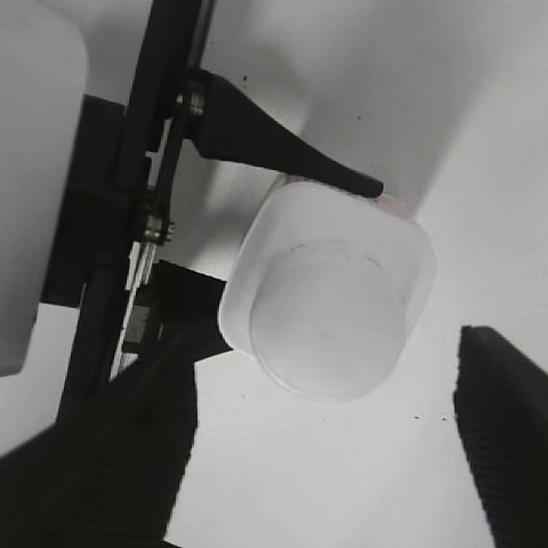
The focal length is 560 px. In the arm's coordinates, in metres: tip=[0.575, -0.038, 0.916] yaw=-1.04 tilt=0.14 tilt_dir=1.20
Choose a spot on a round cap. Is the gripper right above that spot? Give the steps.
Round cap: at (328, 321)
Where the gripper would land: (332, 338)
Offset right in the picture ≈ -0.001 m
Offset up in the picture ≈ 0.004 m
Picture right, in the arm's axes = (cos(yaw), sin(yaw)) = (cos(-1.04), sin(-1.04)) = (0.506, -0.862)
Picture up, in the arm's axes = (-sin(yaw), cos(yaw)) = (0.862, 0.506)
Move = offset right × picture right + offset up × picture up = -0.001 × (0.506, -0.862) + 0.004 × (0.862, 0.506) = (0.003, 0.003) m
Goal = tip + move = (0.575, -0.038) + (0.003, 0.003) = (0.578, -0.035) m
Distance to move = √(0.003² + 0.003²) = 0.004 m
Lined up (within 0.02 m)? 0.004 < 0.02, so yes
